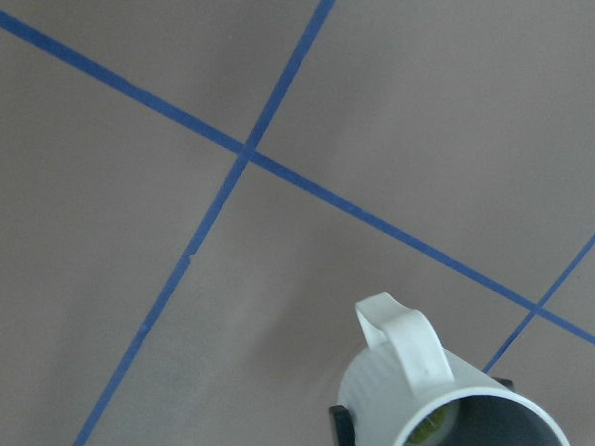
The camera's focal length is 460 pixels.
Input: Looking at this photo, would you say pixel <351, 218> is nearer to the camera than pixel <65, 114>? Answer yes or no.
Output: No
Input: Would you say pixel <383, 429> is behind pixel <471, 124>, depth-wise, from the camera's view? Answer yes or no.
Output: No
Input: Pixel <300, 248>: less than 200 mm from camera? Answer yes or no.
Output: No
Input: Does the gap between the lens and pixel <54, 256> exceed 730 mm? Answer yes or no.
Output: No
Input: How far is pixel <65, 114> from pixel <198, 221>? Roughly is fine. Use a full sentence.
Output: The distance separating pixel <65, 114> and pixel <198, 221> is roughly 127 mm.
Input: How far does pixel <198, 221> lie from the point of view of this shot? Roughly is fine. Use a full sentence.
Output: From where the picture was taken, pixel <198, 221> is about 389 mm away.
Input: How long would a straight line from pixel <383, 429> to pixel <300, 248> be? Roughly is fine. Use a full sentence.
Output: As the crow flies, pixel <383, 429> to pixel <300, 248> is 256 mm.
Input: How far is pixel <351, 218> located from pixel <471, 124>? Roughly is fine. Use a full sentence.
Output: Measured in 3D, the distance from pixel <351, 218> to pixel <471, 124> is 140 mm.
